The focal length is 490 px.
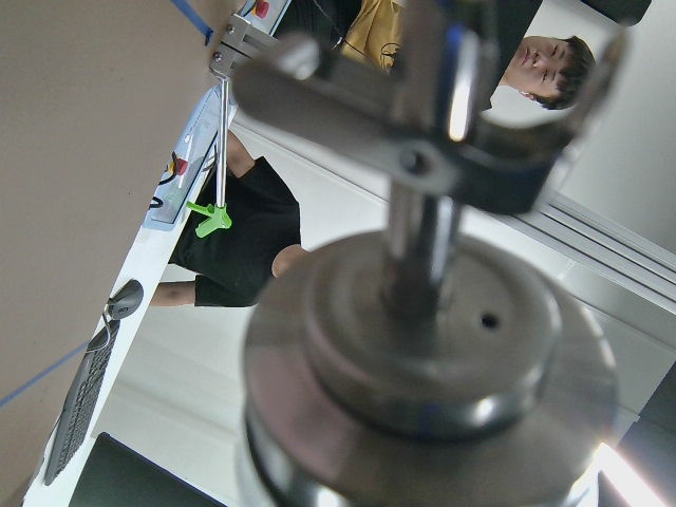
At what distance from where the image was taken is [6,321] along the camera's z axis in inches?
15.49

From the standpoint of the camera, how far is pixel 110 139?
0.41 metres

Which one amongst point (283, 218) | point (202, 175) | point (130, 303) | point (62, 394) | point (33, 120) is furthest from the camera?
point (283, 218)

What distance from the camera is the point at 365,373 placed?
0.11 m

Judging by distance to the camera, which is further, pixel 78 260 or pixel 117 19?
pixel 78 260

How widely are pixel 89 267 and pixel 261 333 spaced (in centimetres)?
45.1

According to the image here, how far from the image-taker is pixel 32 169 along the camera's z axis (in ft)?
1.07

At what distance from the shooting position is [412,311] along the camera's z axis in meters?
0.12

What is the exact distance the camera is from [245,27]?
53.0cm

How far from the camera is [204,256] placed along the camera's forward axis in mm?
1651

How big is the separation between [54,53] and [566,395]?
0.32 m

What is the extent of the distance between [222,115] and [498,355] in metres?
0.93

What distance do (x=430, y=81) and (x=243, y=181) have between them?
1.62 m

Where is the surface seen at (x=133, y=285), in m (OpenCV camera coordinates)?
(-0.437, 0.072, 1.038)

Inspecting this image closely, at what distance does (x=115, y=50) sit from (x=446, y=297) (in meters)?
0.34

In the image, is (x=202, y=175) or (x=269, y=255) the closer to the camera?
(x=202, y=175)

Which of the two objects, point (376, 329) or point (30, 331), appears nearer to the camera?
point (376, 329)

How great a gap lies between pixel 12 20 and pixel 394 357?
0.27 meters

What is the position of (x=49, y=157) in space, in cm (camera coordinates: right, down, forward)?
(-20.2, -6.5, 33.9)

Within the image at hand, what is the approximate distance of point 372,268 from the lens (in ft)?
0.43

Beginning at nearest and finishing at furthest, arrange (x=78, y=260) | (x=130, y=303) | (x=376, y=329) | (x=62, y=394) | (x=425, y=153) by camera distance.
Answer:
1. (x=425, y=153)
2. (x=376, y=329)
3. (x=78, y=260)
4. (x=62, y=394)
5. (x=130, y=303)

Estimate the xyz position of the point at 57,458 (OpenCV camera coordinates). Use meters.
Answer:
(-0.624, 0.459, 1.077)

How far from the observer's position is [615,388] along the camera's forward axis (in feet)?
0.38
